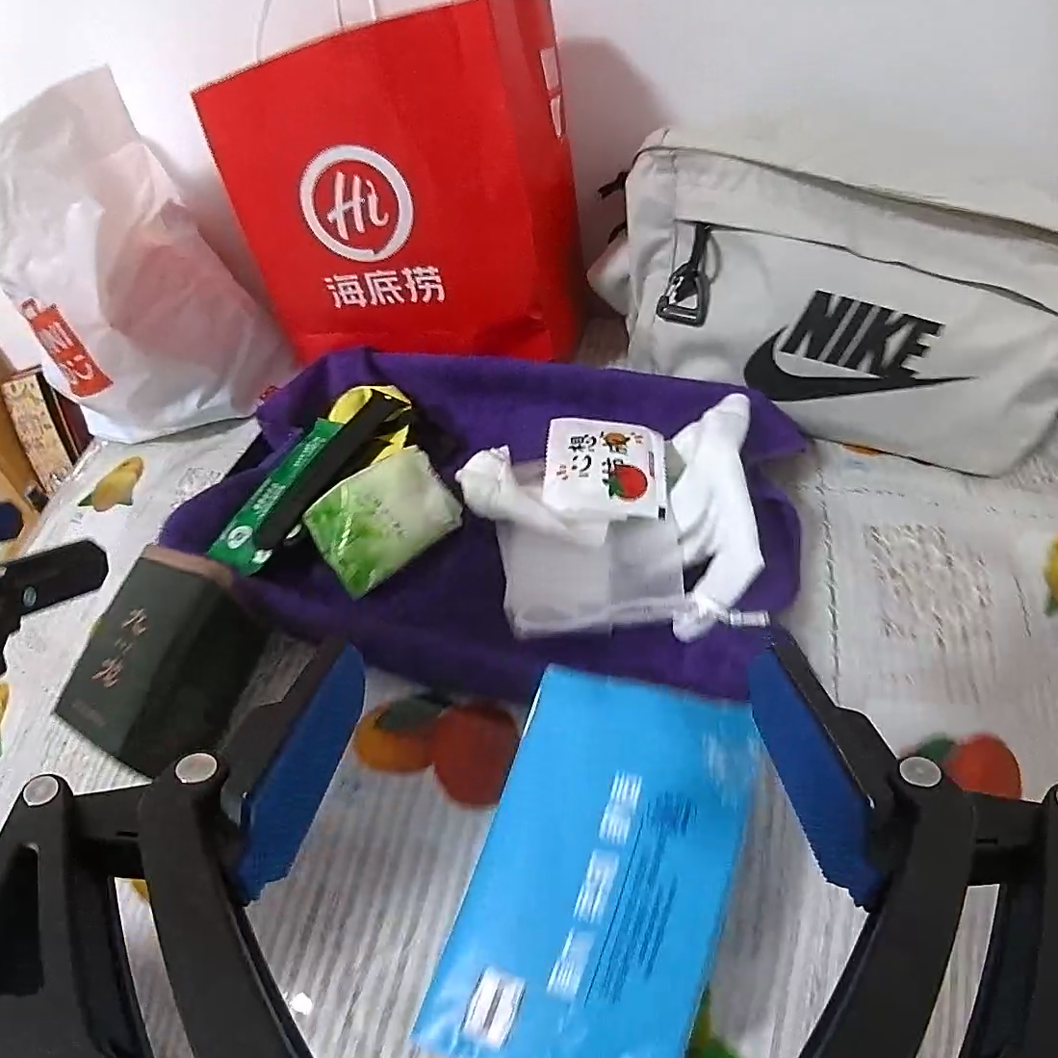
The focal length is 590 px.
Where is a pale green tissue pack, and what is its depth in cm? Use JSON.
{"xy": [378, 526], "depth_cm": 30.6}
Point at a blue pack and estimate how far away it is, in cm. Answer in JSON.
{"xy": [605, 877], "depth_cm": 16.1}
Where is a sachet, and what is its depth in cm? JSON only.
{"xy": [605, 502], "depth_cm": 28.8}
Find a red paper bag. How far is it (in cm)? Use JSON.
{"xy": [402, 203], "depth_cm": 33.2}
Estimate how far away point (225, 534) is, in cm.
33.5
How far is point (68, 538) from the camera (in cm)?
39.0
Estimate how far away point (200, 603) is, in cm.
25.7
